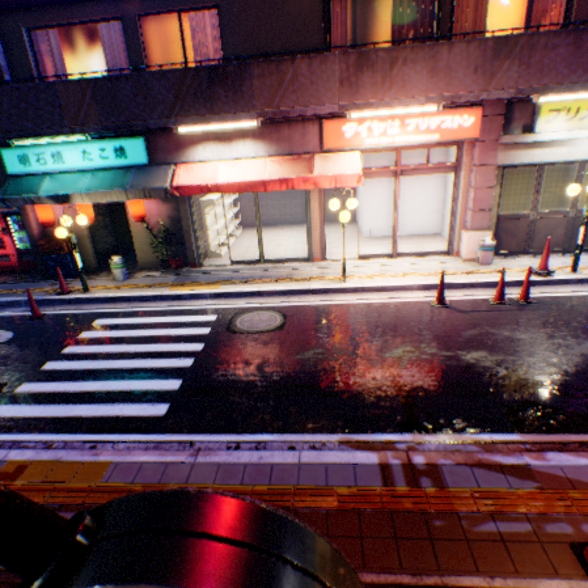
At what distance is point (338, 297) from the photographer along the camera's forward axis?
36.1ft

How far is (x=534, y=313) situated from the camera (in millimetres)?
9463

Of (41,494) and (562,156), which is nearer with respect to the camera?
(41,494)

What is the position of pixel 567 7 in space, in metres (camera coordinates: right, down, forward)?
(6.52, -6.82, 10.77)

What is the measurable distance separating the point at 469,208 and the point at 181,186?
8.03 m

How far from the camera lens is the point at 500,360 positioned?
7689mm

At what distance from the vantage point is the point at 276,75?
10.2 m

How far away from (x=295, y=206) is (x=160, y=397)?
1293 centimetres

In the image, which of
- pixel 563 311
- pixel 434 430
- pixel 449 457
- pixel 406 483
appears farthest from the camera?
pixel 563 311

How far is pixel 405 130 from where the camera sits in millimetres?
11463

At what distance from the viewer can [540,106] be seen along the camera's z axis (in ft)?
36.2

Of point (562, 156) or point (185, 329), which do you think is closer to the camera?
point (185, 329)

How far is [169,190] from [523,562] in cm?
1093

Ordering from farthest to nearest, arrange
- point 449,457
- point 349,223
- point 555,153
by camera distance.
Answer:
1. point 349,223
2. point 555,153
3. point 449,457

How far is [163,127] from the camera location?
1088cm

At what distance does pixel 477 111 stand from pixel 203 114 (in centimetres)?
696

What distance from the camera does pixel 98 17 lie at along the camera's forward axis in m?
11.2

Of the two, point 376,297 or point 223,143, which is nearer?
point 376,297

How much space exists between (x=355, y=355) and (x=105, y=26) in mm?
10978

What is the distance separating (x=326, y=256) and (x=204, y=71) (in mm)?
6404

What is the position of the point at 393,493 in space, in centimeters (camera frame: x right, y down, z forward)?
(113, 229, 471)

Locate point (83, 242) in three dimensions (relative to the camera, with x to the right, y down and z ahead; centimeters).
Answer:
(-705, -166, 1384)

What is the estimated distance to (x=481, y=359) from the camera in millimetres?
7767
